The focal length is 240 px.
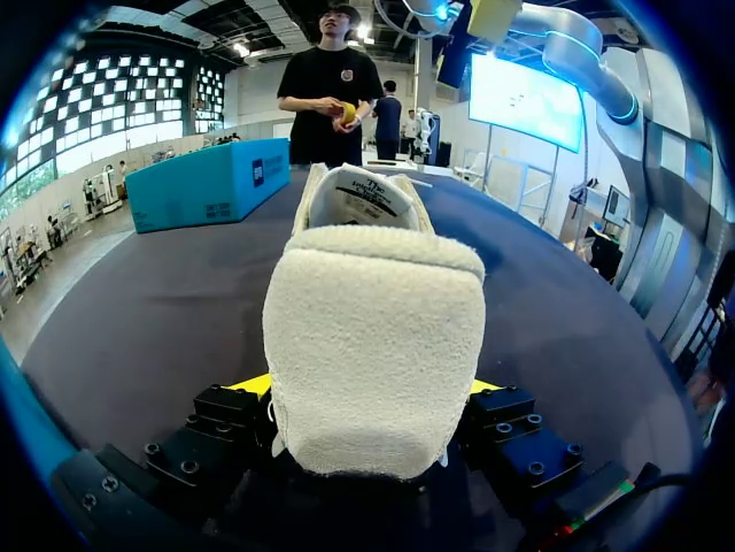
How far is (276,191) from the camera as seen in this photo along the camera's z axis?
21.72 inches

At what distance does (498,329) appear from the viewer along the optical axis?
186 mm

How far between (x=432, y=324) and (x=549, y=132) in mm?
2269

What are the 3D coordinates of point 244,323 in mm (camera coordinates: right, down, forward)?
(-99, 34, 179)

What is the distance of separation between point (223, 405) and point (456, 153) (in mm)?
4942

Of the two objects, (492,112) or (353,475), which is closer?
(353,475)

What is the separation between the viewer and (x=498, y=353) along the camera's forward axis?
16.4 centimetres

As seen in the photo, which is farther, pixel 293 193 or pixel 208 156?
pixel 293 193

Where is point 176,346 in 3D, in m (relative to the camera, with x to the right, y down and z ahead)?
(-0.153, 0.053, 0.148)

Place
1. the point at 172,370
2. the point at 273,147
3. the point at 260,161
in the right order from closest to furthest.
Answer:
the point at 172,370 < the point at 260,161 < the point at 273,147

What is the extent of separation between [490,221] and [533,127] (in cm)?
178.0

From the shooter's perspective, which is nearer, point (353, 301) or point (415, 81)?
point (353, 301)

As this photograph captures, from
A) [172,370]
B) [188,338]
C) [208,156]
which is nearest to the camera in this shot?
[172,370]

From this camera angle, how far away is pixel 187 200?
338 millimetres

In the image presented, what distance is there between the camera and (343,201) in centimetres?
11.2

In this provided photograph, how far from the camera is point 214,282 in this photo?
0.737ft

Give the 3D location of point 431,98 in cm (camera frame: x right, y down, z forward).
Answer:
(151.1, -422.0, 428.3)

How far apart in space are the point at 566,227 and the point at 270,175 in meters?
3.107

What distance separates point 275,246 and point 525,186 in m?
3.507

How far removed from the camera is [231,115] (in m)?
4.617

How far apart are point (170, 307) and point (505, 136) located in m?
3.995

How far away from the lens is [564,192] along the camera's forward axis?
2.174 m

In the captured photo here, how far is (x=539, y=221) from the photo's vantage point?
2.578 m
